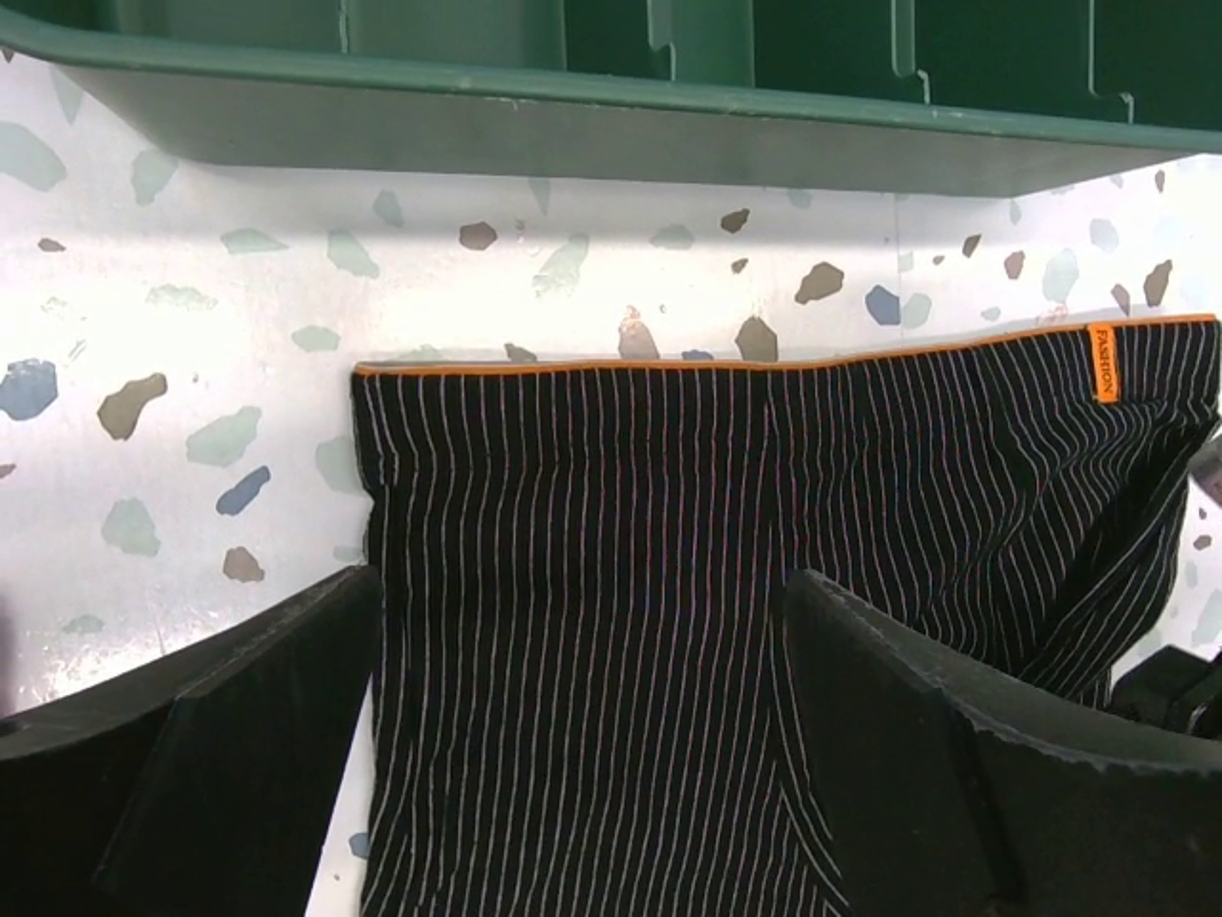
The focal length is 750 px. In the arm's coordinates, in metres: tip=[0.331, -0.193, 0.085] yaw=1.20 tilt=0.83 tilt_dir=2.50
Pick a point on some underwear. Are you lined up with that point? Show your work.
Underwear: pixel (592, 530)
Going straight down, the gripper lands at: (523, 537)
Error right in the picture: about 0.021 m
Error up in the picture: about 0.001 m
Picture right, in the arm's axes = (cos(yaw), sin(yaw)) = (cos(1.20), sin(1.20)) = (0.362, 0.932)
Picture up, in the arm's axes = (-sin(yaw), cos(yaw)) = (-0.932, 0.362)
Move = error right * picture right + error up * picture up = 0.021 * (0.362, 0.932) + 0.001 * (-0.932, 0.362) = (0.007, 0.020) m
Goal = tip + move = (0.331, -0.193) + (0.007, 0.020) = (0.338, -0.173) m
Length of the move = sqrt(0.007^2 + 0.020^2) = 0.021 m
Lined up (within 0.02 m)? 0.021 >= 0.02, so no
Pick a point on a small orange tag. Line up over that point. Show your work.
Small orange tag: pixel (1100, 333)
Going straight down, the gripper lands at: (523, 537)
Error right in the picture: about 0.209 m
Error up in the picture: about 0.066 m
Picture right, in the arm's axes = (cos(yaw), sin(yaw)) = (cos(1.20), sin(1.20)) = (0.362, 0.932)
Picture up, in the arm's axes = (-sin(yaw), cos(yaw)) = (-0.932, 0.362)
Move = error right * picture right + error up * picture up = 0.209 * (0.362, 0.932) + 0.066 * (-0.932, 0.362) = (0.014, 0.219) m
Goal = tip + move = (0.331, -0.193) + (0.014, 0.219) = (0.345, 0.026) m
Length of the move = sqrt(0.014^2 + 0.219^2) = 0.219 m
Lined up already (within 0.02 m)? 0.219 >= 0.02, so no
